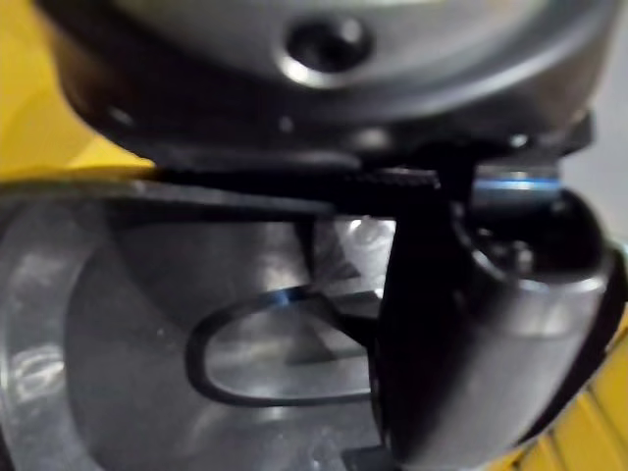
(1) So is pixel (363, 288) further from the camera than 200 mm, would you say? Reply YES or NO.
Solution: NO.
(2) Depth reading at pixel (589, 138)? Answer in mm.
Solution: The range from the camera to pixel (589, 138) is 105 mm.
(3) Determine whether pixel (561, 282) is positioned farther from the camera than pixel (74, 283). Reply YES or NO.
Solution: NO.
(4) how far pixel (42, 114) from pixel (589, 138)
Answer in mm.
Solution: The vector from pixel (42, 114) to pixel (589, 138) has a length of 224 mm.
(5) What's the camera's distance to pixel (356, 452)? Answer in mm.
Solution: From the look of it, pixel (356, 452) is 140 mm from the camera.
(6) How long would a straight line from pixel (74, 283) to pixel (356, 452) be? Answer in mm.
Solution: The vector from pixel (74, 283) to pixel (356, 452) has a length of 142 mm.
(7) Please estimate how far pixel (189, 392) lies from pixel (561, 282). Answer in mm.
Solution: Pixel (189, 392) and pixel (561, 282) are 138 mm apart.
